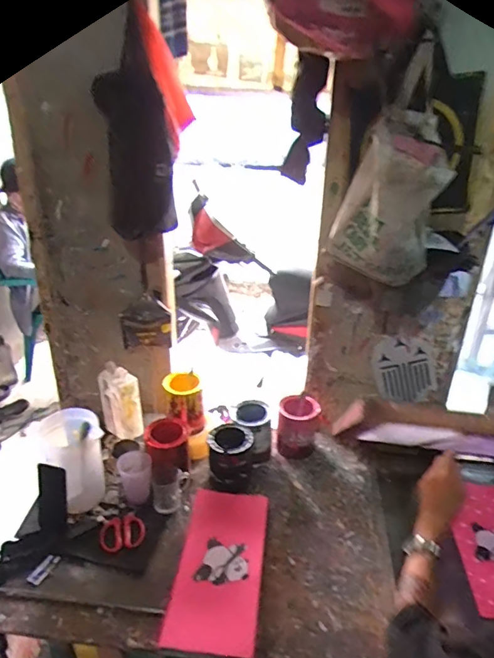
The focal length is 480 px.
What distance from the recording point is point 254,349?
2726 millimetres

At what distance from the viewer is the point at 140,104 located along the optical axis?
100.3cm

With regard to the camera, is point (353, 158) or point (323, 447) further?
point (323, 447)

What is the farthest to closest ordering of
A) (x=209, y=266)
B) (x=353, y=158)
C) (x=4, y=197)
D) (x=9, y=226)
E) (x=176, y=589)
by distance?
(x=209, y=266), (x=9, y=226), (x=4, y=197), (x=353, y=158), (x=176, y=589)

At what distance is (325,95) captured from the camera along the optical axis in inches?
40.52

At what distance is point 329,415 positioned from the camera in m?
1.438

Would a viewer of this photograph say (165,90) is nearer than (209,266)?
Yes

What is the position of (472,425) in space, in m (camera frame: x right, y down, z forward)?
(0.421, 0.180, 0.892)

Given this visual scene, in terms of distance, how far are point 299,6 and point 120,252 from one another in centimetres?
66.2

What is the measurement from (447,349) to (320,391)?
0.374 m

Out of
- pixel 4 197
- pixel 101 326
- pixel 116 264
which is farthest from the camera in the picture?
pixel 4 197

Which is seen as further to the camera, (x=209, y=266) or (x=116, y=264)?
(x=209, y=266)

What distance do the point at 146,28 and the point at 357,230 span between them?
0.570 metres

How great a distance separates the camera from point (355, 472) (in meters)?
1.233

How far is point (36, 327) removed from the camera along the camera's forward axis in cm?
244.4

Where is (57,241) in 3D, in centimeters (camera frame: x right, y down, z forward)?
(-45.2, -20.9, 114.2)

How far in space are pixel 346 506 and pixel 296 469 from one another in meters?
0.174

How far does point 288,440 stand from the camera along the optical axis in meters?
1.281

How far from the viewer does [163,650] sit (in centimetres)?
81.3

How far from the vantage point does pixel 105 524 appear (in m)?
1.056

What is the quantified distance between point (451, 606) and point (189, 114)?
4.118 ft

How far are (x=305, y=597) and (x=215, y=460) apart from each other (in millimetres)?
347

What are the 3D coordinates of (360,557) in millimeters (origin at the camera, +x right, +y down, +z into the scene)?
(245, 494, 1032)
